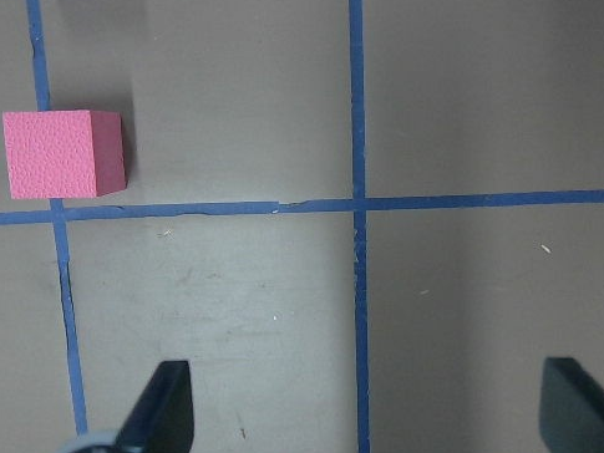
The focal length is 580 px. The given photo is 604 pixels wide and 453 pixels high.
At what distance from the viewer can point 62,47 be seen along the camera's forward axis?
0.45m

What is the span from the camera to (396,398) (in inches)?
19.17

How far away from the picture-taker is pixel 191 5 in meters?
0.44

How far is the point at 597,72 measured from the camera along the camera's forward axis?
0.43 m

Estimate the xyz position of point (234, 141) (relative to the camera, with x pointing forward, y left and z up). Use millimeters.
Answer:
(453, 52, 66)

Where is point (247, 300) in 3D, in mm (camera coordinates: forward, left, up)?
(477, 44, -60)

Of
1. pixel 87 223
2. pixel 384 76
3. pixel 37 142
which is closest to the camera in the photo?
pixel 37 142

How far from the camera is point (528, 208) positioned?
1.487 ft

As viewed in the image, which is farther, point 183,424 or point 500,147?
point 500,147

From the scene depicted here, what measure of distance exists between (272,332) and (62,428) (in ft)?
0.66

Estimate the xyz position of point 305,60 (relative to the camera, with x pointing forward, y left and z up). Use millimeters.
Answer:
(440, -3, 125)

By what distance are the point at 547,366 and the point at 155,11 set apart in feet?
1.29

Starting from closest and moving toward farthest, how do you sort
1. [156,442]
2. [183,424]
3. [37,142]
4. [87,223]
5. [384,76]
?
[156,442]
[183,424]
[37,142]
[384,76]
[87,223]

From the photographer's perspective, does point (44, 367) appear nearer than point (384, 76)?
No

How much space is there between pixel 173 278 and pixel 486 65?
29.6cm

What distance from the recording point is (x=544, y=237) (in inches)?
17.98

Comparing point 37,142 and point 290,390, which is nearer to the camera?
point 37,142

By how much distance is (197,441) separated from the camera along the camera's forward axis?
501mm

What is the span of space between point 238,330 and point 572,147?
302mm

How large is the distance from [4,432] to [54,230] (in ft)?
0.61

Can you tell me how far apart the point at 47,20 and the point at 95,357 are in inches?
10.58

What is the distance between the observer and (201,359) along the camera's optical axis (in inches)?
19.19

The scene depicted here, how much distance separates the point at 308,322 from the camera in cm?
47.8
